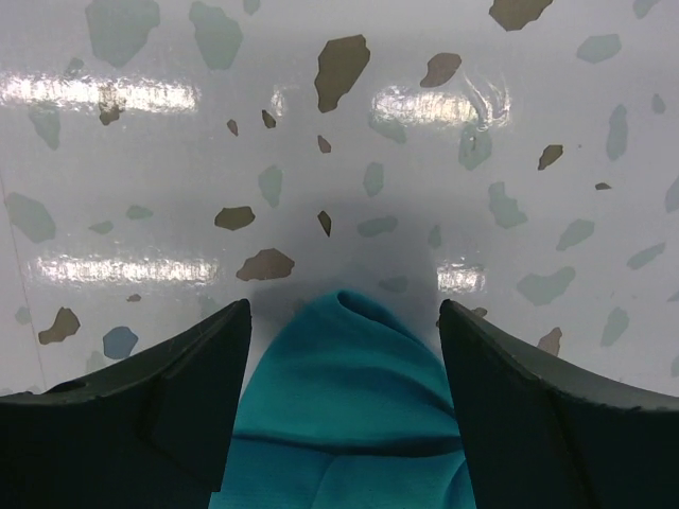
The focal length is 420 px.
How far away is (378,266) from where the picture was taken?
15.3 cm

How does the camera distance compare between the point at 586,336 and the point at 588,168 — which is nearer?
the point at 588,168

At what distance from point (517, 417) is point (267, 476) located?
11.0 centimetres

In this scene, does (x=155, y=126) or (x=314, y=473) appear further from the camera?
(x=314, y=473)

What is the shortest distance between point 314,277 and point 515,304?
3.07 inches

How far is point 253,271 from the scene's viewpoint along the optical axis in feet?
0.496

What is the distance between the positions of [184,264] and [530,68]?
0.442 feet

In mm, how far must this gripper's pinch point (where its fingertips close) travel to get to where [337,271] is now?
14

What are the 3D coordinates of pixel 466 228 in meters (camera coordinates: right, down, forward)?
(0.042, -0.012, 0.150)

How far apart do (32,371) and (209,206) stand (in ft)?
0.324

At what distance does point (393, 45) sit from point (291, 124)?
0.132 ft

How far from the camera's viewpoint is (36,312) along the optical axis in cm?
15.2

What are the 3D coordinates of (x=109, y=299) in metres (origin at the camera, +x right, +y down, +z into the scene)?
(-0.087, 0.014, 0.152)

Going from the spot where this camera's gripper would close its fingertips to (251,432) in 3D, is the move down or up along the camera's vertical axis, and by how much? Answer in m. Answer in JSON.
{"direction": "down", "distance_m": 0.049}

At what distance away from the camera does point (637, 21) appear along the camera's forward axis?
130 millimetres

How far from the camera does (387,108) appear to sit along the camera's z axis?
13.5 centimetres

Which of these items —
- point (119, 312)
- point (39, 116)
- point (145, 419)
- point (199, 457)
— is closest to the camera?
point (145, 419)

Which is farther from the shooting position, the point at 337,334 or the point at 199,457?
the point at 337,334

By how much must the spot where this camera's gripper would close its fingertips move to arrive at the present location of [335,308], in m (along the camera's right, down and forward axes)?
(-0.003, -0.001, 0.001)

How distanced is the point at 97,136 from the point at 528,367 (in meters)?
0.142

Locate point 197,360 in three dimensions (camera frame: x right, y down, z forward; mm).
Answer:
(-34, 23, 96)

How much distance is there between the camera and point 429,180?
0.472 ft

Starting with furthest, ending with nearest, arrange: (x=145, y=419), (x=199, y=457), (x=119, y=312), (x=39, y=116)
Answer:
(x=119, y=312) > (x=39, y=116) > (x=199, y=457) > (x=145, y=419)

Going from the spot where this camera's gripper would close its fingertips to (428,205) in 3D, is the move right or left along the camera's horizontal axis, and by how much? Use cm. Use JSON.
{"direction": "right", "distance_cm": 2.9}

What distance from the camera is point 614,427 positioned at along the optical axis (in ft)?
0.168

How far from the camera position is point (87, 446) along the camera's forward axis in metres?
0.056

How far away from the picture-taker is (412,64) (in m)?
0.131
